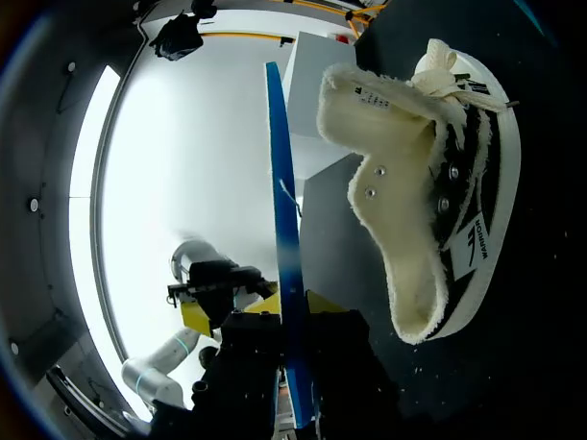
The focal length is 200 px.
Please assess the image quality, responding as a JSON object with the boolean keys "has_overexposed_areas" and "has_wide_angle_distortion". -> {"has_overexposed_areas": true, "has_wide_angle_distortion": true}
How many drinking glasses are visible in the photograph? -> There are none.
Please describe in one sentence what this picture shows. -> A gripper holds a thin, flat blue object beside a black and white shoe with a fleecy cream lining, with a white robot arm in the background.
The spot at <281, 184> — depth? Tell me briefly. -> Maybe 3.9 inches.
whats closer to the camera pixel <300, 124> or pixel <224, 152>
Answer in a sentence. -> Pixel <300, 124> is nearer.
